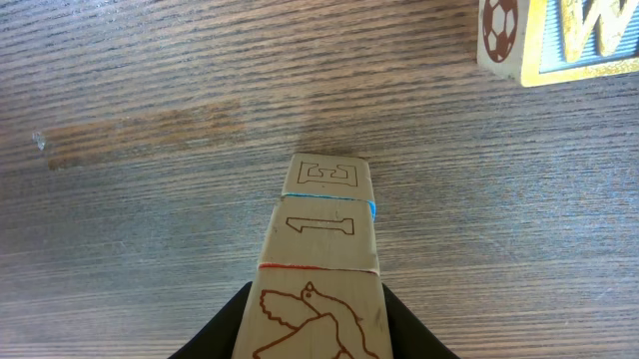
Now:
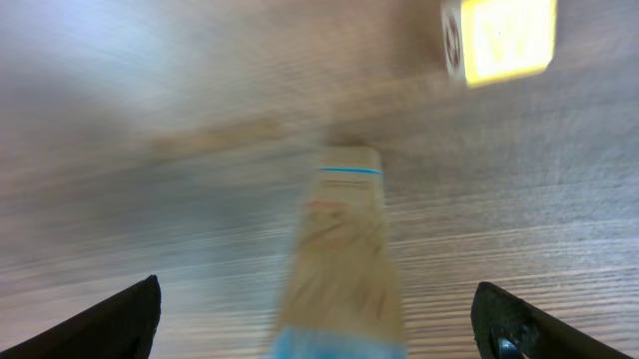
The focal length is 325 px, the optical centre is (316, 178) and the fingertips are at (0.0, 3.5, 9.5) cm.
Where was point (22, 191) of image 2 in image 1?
out of view
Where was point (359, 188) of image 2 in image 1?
[343, 233]
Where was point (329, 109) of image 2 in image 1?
[309, 103]
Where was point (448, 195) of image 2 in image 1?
[455, 222]
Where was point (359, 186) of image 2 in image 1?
[343, 230]
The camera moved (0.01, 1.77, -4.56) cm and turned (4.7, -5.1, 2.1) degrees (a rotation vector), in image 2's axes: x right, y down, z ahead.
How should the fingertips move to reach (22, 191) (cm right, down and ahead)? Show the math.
Match in image 1: out of view, so can't triangulate
Estimated depth ~ 21.1 cm
Right of the camera ~ -19.4 cm
Down from the camera ~ 0.9 cm
From the fingertips = (right, down, depth) - fingertips = (-19.4, 0.9, 21.1) - (0.0, 3.5, 9.5) = (-19.4, -2.6, 11.6) cm
Would closing now pinch that exact spot? no
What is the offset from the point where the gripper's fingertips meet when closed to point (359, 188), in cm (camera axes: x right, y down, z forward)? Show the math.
Match in image 1: (343, 233)
Lens distortion: small
Without the rotation = (343, 233) rotated by (-4.7, 5.1, -2.1) degrees = (376, 260)
Shift in y = 260 - 188 = 72 px
Pixels from centre = 260 - 178 = 82 px
Depth = (focal length * move down - pixels from centre * move ahead) / shift = (325 * 1.77 - 82 * (-4.56)) / 72 = (575.25 - (-373.92)) / 72 = 949.17 / 72 = 13.2 cm
Right of the camera = (x - centre x) * depth / focal length = (359 - 316) * 13.2 / 325 = 1.7 cm
Down from the camera = (y - centre y) * depth / focal length = (188 - 178) * 13.2 / 325 = 0.4 cm
From the fingertips = (right, down, depth) - fingertips = (1.7, 0.4, 13.2) - (0.0, 3.5, 9.5) = (1.7, -3.1, 3.7) cm
Would closing now pinch that exact spot? no
